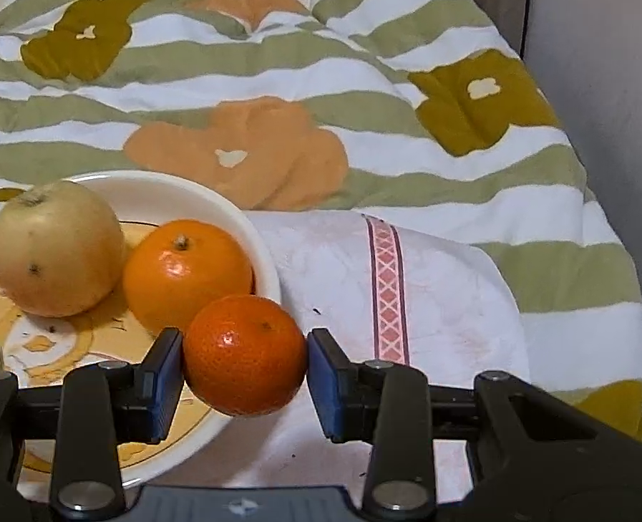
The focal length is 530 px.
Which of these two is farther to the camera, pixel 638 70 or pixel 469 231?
pixel 638 70

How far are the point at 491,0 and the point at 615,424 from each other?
43.61 inches

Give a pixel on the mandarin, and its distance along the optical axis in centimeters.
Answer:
(245,354), 12.5 centimeters

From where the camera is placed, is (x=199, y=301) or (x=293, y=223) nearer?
(x=199, y=301)

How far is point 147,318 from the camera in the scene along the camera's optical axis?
24.0cm

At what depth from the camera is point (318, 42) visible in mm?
749

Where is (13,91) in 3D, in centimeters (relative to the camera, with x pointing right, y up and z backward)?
(-51.4, 28.4, -76.2)

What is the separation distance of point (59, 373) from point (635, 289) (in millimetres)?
506

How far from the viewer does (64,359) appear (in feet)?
0.811

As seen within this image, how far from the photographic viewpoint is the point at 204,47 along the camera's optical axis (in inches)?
29.42

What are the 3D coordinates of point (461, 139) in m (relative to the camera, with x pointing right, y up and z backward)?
(0.185, 0.154, -0.666)

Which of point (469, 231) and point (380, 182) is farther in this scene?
point (380, 182)

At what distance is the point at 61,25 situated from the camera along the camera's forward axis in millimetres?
892

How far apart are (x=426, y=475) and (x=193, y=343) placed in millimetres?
77

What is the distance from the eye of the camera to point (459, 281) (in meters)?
0.287

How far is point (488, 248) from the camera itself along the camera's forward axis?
51.4 centimetres

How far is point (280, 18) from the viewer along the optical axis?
89.5cm

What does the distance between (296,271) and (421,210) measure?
0.301 metres
